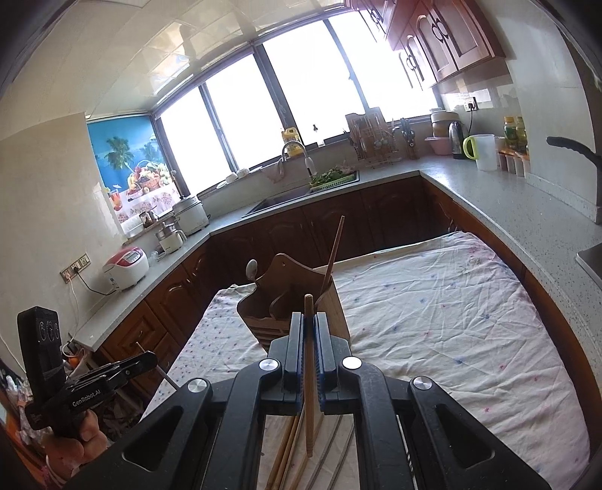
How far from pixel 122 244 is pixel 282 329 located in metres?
1.726

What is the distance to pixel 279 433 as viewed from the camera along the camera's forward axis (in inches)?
10.56

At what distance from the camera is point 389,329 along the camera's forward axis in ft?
1.236

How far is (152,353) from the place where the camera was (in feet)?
0.625

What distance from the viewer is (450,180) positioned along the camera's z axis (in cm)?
77.4

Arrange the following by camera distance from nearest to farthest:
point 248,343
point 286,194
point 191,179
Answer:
1. point 248,343
2. point 286,194
3. point 191,179

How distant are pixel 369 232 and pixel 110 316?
60.68 inches

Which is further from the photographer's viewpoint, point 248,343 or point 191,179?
point 191,179

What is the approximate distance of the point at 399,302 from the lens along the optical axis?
0.426 metres

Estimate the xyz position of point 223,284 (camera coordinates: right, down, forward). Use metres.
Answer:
(-0.605, 0.190, 1.618)

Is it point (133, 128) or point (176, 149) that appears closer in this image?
point (133, 128)

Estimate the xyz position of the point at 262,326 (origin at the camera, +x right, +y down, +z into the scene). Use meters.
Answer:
(-0.069, 0.107, 0.353)

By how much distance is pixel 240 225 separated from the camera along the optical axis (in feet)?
4.876

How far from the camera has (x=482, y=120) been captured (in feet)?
2.982

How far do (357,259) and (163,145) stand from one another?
251.6cm

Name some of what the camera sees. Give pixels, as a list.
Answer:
- wooden chopstick [309, 377]
- sink [286, 198]

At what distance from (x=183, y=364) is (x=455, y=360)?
571 millimetres

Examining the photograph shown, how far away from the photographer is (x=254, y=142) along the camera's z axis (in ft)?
6.321
